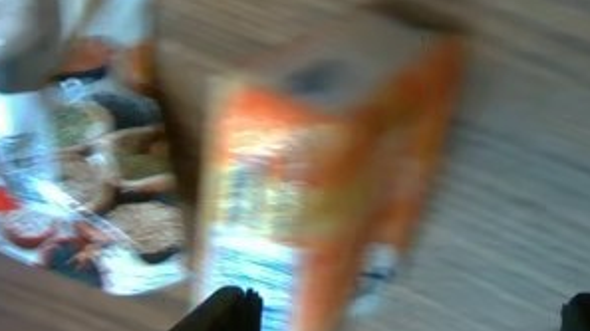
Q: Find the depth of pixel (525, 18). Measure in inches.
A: 5.0in.
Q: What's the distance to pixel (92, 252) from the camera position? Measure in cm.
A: 19.7cm.
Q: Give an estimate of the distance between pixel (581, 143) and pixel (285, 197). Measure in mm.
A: 67mm.
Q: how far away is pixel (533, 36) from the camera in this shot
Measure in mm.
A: 127mm.
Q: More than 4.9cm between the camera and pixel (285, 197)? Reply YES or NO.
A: YES.
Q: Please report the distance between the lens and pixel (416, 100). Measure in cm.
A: 12.3cm.
